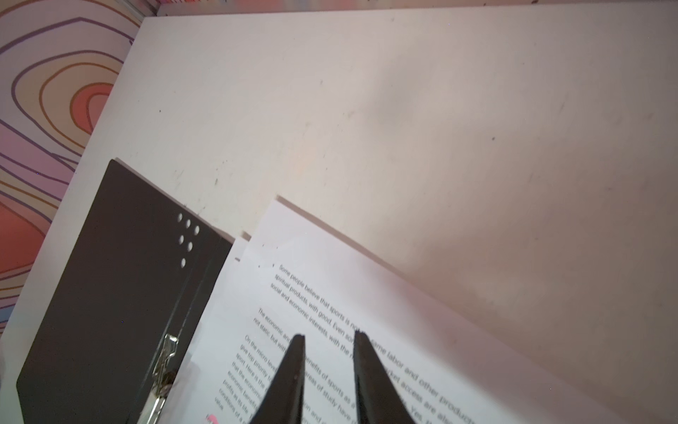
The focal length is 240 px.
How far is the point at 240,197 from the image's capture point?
0.20 meters

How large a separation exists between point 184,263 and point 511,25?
283 millimetres

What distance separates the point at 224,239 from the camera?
19.7 cm

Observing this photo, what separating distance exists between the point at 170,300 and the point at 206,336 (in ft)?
0.19

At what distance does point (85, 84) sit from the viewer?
406 mm

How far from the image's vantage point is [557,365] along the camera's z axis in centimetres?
9.7

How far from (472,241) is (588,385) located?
0.06 m

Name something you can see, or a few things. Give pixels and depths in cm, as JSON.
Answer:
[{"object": "metal clip", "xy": [166, 352], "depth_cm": 19.9}, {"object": "files", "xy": [331, 287], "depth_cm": 14.7}]

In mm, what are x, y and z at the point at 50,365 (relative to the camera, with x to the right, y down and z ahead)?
(-338, 176, 287)

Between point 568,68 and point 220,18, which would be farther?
point 220,18

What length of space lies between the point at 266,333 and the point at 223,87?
225 millimetres

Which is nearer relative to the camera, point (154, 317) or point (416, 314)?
point (416, 314)

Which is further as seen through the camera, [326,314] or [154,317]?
[154,317]

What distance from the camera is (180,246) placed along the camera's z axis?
0.721 feet

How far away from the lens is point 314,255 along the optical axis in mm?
157

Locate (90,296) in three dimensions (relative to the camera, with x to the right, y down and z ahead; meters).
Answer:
(-0.277, 0.093, 0.276)

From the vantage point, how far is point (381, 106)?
0.16 metres

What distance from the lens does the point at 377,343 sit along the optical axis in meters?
0.13
